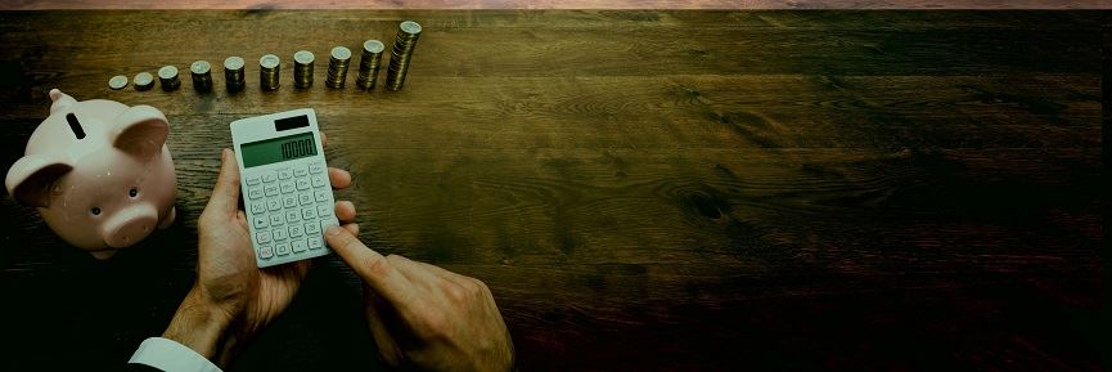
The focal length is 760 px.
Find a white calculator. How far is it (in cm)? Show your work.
Position in the image: (284, 186)
Opposite edges: (274, 113), (295, 260)
Span in pixels = sqrt((295 - 274)^2 + (260 - 113)^2) = 148 px
Actual span ≈ 11.8 cm
Distance = focal length * actual span / span in pixels = 760 * 11.8 / 148 = 60.6 cm
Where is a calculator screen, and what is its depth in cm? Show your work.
Position in the image: (278, 149)
Opposite edges: (242, 155), (315, 143)
Span in pixels = sqrt((315 - 242)^2 + (155 - 143)^2) = 74 px
Actual span ≈ 6.0 cm
Distance = focal length * actual span / span in pixels = 760 * 6.0 / 74 = 61.6 cm
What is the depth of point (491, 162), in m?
0.73
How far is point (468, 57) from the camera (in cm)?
81.6
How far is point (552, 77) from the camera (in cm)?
80.9
